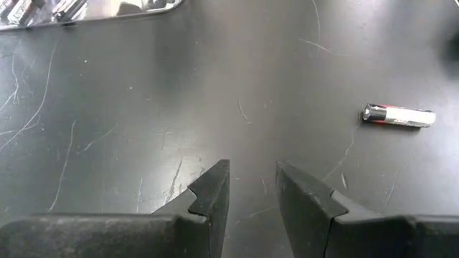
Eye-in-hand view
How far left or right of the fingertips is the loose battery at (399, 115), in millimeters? Looks like 130 millimeters right.
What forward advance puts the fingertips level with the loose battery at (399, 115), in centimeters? 9.0 centimeters forward.
